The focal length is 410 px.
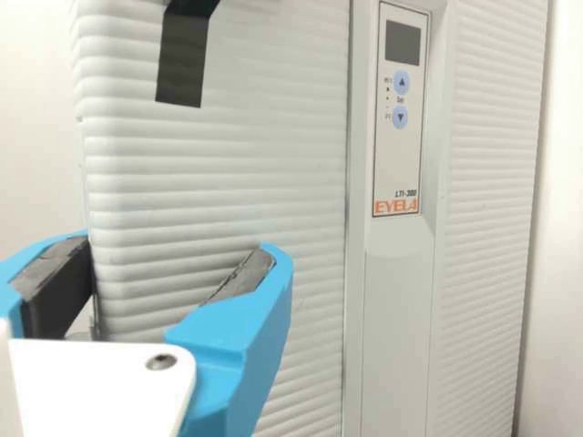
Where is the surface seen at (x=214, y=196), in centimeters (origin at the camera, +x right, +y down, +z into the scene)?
(-2.2, -0.6, 11.6)

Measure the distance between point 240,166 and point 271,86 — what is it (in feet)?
0.084

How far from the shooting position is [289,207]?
13.1 cm

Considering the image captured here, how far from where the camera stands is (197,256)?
0.115 metres

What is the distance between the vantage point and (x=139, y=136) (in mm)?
103

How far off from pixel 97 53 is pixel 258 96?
43mm

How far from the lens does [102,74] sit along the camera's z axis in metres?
0.097

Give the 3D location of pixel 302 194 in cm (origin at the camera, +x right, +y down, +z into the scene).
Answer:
(0.4, -0.8, 13.4)

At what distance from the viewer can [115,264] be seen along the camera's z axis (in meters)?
0.103

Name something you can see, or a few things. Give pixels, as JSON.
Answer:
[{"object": "control panel", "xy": [398, 118]}]

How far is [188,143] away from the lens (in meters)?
0.110

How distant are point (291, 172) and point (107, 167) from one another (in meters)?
0.053

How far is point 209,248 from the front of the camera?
0.117m

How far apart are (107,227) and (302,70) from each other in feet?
0.241

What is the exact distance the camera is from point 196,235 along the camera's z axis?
0.114 m
